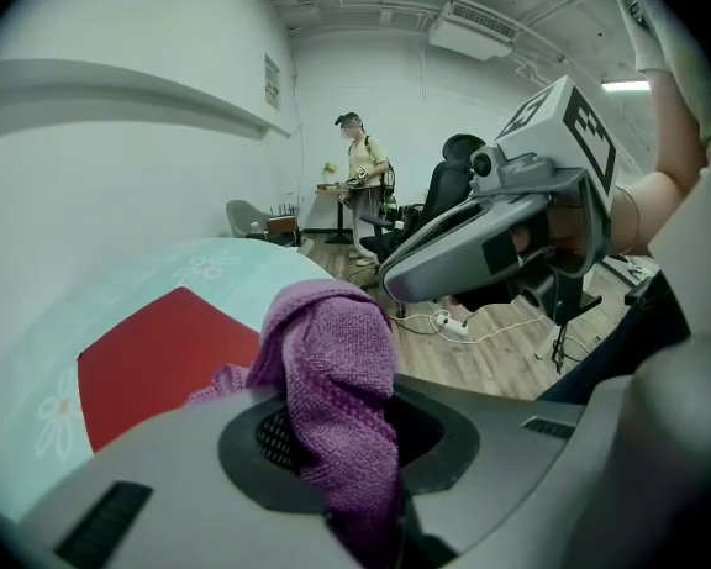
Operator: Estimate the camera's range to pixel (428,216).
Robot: 88.2 centimetres
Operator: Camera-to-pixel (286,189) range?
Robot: 227.4 centimetres
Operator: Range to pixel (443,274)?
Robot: 9.2 centimetres
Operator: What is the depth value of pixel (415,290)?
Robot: 10.2 centimetres
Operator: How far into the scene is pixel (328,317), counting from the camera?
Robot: 7.2 centimetres
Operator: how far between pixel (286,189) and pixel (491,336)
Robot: 274.4 centimetres
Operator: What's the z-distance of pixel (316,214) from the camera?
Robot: 251.8 centimetres
